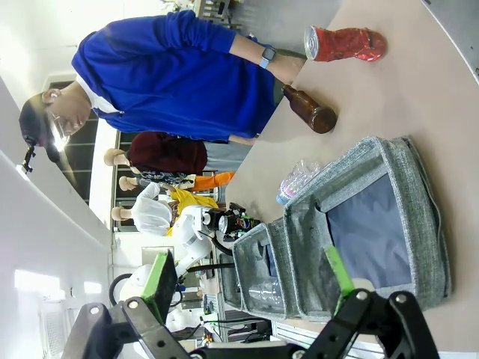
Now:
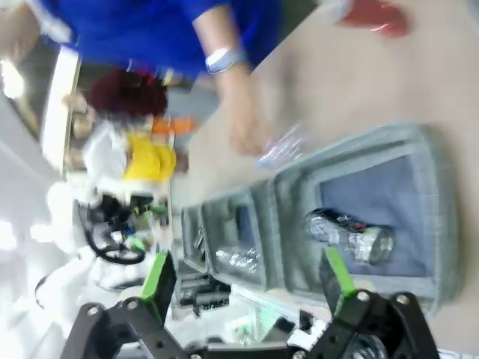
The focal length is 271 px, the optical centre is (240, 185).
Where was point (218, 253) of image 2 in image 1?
[250, 291]
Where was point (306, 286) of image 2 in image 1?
[320, 307]
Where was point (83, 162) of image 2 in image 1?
[131, 220]
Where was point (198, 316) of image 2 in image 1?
hidden
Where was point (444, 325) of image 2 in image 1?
[448, 330]
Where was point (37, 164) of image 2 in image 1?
[84, 221]
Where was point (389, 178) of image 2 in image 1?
[379, 196]
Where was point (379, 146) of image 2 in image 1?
[365, 168]
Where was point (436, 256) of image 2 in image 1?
[411, 256]
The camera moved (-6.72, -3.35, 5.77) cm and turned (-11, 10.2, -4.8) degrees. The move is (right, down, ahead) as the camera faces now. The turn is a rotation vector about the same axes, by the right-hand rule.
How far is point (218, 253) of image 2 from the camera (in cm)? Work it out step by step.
Same point in image 1: (250, 291)
Lens distortion: too large to triangulate
Depth by eye ≈ 74.1 cm
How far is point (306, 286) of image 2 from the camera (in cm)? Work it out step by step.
Same point in image 1: (320, 307)
Lens distortion: too large to triangulate
Depth by eye ≈ 44.2 cm
